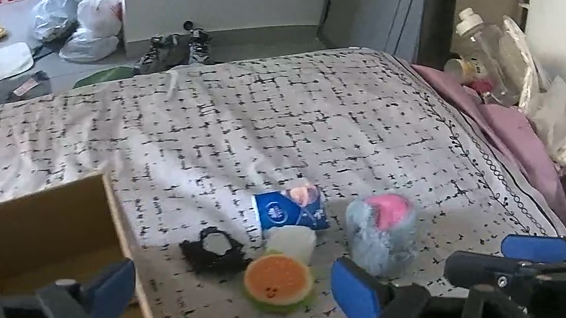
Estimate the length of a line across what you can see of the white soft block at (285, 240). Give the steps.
Physical size ≈ 4.9 cm
Endpoints: (264, 235), (314, 248)
Size in the image = sqrt((314 - 264)^2 + (248 - 235)^2) = 52 px
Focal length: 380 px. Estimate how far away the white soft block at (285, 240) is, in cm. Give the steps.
Depth = focal length * physical size / size in the image = 380 * 4.9 / 52 = 35.8 cm
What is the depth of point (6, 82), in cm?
133.7
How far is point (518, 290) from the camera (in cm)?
13.1
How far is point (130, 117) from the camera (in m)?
0.52
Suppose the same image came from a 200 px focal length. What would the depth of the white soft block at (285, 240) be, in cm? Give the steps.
Depth = focal length * physical size / size in the image = 200 * 4.9 / 52 = 18.8 cm
